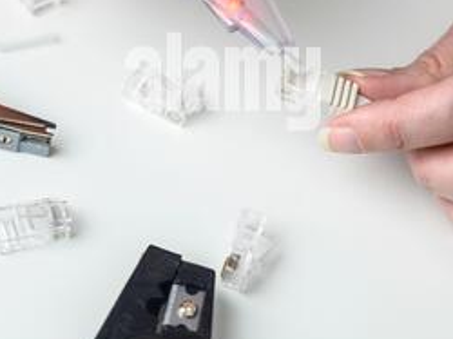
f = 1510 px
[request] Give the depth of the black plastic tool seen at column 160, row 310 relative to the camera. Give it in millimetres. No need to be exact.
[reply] 376
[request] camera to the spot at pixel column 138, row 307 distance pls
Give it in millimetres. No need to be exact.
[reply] 374
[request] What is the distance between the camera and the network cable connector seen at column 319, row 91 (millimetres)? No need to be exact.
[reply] 413
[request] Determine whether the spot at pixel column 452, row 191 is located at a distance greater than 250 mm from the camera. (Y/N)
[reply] Y.
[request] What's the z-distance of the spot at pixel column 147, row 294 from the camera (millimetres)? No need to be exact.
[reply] 377
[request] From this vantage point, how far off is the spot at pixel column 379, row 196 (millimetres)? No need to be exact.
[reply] 416
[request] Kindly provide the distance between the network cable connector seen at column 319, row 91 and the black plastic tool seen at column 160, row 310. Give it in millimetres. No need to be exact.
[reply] 79
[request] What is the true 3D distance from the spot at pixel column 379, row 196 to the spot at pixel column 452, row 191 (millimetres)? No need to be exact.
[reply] 21
